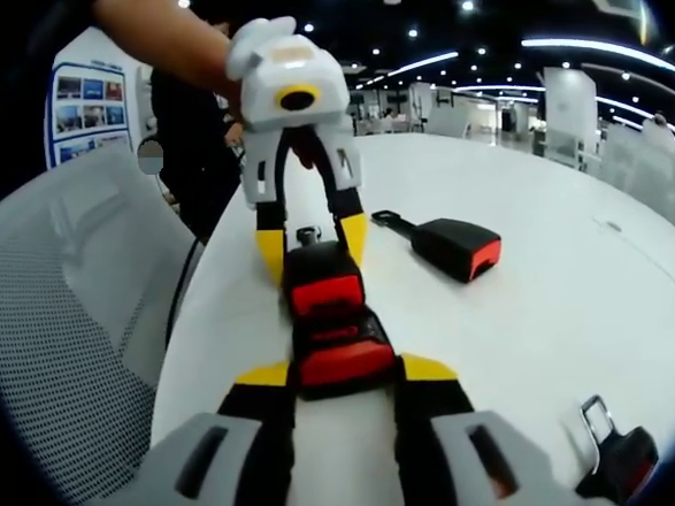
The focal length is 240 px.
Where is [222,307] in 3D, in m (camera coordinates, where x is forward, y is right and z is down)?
(0.177, -0.092, 0.044)

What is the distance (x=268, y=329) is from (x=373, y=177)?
1.285 ft

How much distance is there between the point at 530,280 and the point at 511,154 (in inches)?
34.05

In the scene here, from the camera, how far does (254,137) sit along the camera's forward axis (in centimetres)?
16.1

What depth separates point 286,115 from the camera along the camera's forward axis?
0.137m

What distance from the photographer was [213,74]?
0.153m

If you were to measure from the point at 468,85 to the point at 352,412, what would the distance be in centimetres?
687.2

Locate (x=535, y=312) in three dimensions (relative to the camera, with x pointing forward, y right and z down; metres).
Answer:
(0.128, 0.142, 0.042)

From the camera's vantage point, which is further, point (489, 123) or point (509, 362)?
point (489, 123)

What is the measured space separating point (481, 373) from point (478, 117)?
6513 mm

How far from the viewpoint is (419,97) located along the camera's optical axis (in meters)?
4.960

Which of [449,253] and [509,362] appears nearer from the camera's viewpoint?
[509,362]

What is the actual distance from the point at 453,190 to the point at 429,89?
20.843ft

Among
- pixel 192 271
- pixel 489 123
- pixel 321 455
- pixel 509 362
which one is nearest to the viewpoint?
pixel 321 455

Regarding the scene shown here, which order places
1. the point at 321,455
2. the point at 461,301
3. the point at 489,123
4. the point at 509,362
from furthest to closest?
the point at 489,123
the point at 461,301
the point at 509,362
the point at 321,455

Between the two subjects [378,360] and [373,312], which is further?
[373,312]

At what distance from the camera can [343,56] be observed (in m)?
4.272

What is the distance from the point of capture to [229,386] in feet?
0.376

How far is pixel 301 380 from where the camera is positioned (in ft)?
0.333

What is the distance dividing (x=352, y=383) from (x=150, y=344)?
0.557 feet

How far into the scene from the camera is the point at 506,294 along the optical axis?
15.0cm

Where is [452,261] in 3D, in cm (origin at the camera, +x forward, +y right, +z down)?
(17.0, 8.7, 0.6)

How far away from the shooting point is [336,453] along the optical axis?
0.266ft
